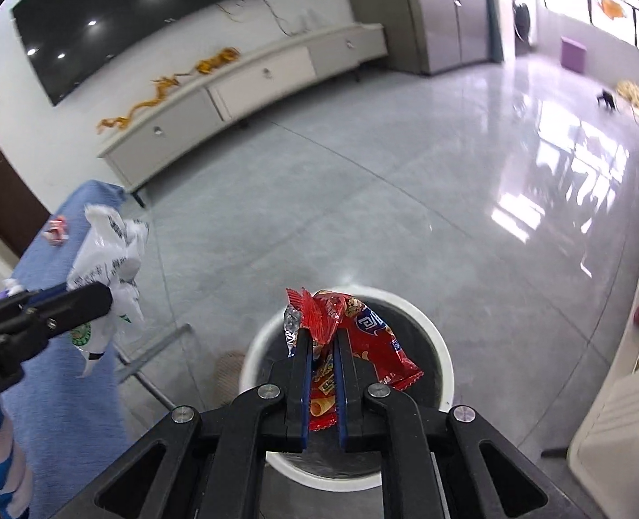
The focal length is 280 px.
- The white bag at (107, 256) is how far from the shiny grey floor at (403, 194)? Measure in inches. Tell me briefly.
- 31.6 inches or so.
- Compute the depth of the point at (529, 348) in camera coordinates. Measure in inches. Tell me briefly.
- Around 17.4 inches.
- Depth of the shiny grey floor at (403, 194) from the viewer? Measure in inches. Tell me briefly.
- Maybe 31.5 inches.
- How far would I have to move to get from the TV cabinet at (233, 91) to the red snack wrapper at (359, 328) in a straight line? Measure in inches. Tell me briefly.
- Approximately 57.4 inches.
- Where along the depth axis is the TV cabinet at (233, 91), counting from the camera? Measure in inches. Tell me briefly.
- It's about 46.6 inches away.
